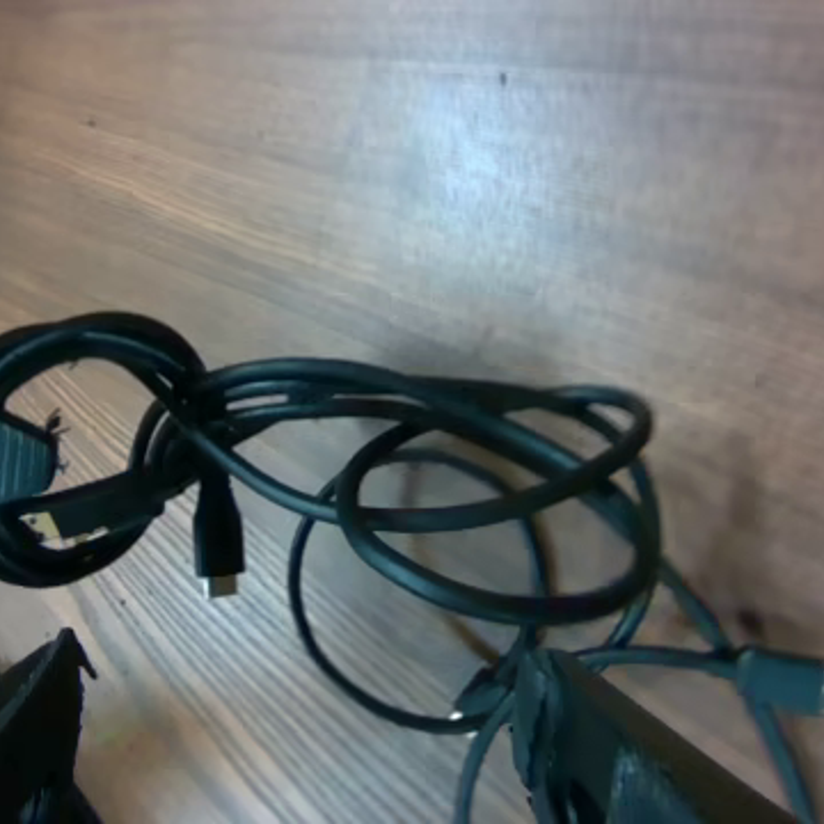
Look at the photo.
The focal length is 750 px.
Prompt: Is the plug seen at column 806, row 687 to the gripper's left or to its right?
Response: Right

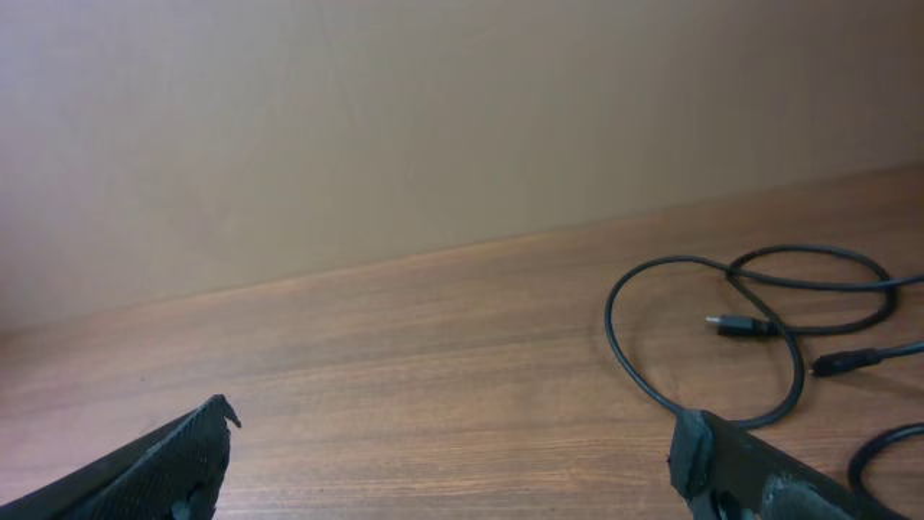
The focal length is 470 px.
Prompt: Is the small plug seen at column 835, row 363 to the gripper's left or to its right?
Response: Right

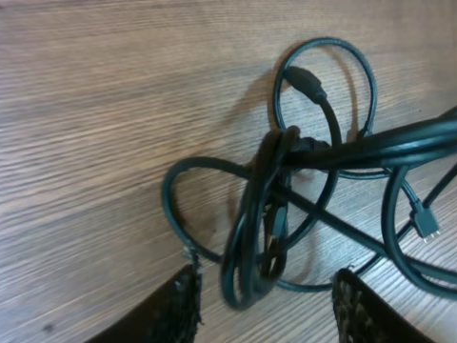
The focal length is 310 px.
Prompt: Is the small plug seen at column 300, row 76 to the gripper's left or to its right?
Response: Right

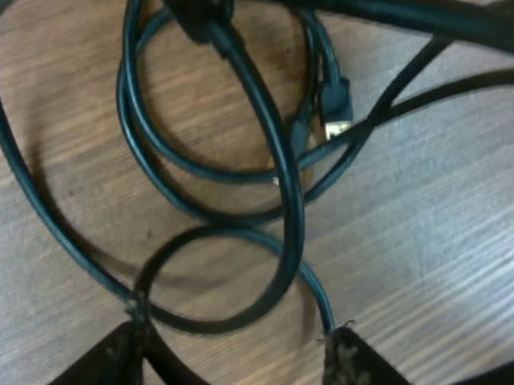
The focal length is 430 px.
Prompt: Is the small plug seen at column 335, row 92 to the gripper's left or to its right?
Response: Right

